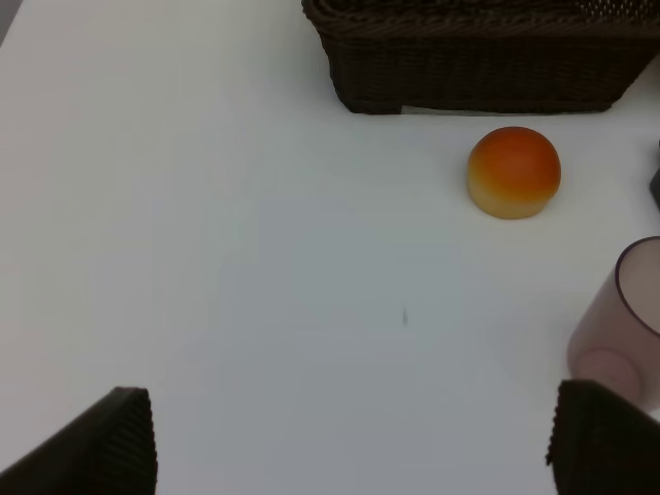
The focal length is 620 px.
Operator: lateral/vertical alignment correction for the dark basket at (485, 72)
Answer in a sentence.
Robot: The horizontal and vertical correction to target the dark basket is 112 mm right and 13 mm up.
Operator: What is the remaining forward travel for the fingers to reach the dark basket? Answer in a sentence.
Robot: The axial distance from the jaws to the dark basket is 388 mm.
Operator: Would the gripper still be short of the peach after advancing 610 mm in the direction it points?
Robot: No.
Operator: How far must the fingertips go to be at the mauve cup? Tell me briefly.
Robot: Distance from the fingertips to the mauve cup: 229 mm.
